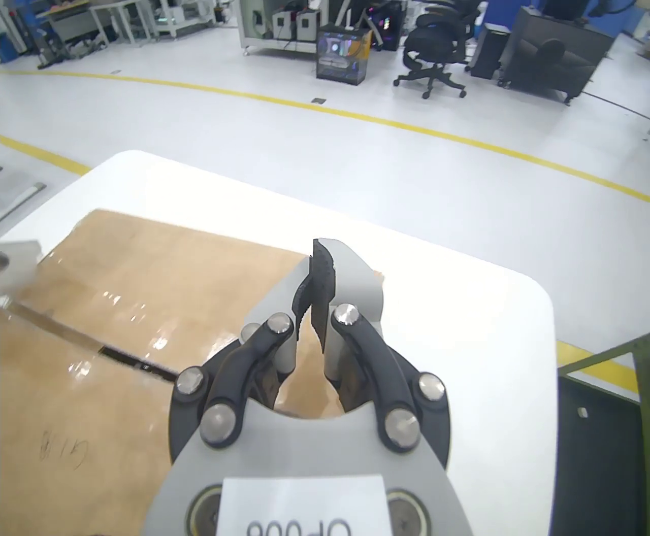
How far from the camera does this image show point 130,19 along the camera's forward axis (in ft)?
10.872

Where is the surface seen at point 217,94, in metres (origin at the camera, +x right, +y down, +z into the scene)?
(-0.899, -1.597, 2.256)

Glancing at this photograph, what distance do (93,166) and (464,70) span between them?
380.2 centimetres

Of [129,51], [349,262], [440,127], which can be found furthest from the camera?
[129,51]

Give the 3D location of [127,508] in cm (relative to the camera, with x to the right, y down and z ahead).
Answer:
(-9.5, 12.8, 11.4)

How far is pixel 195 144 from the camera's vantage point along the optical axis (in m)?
1.756

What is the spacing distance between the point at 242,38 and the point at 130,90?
1.465 m

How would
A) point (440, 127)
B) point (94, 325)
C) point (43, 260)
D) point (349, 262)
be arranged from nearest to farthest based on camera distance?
point (349, 262) < point (94, 325) < point (43, 260) < point (440, 127)

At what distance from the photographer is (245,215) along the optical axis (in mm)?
474

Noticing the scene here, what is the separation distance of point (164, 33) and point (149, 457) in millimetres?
5495

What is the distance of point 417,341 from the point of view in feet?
1.073

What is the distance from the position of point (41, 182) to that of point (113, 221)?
2201 millimetres

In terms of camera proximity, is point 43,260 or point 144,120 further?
point 144,120

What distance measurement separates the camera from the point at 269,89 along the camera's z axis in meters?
2.280

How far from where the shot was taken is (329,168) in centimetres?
155.6

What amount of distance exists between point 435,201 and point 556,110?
2.197 meters

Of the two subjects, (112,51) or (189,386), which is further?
(112,51)

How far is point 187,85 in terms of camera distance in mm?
2417

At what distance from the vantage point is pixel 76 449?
0.421 feet

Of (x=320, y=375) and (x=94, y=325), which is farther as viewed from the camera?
(x=94, y=325)

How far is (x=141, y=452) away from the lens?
0.420 ft

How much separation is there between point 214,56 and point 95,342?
3.964 metres

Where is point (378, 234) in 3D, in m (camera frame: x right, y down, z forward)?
(0.118, -0.047, 0.436)
